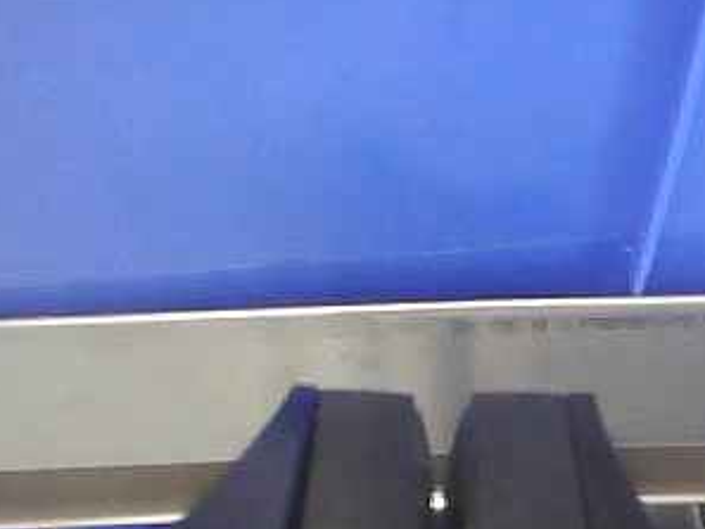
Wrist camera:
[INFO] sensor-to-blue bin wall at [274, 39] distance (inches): 9.3
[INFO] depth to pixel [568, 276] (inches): 11.5
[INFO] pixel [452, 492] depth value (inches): 3.9
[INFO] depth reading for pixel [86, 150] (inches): 10.1
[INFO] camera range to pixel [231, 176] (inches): 10.3
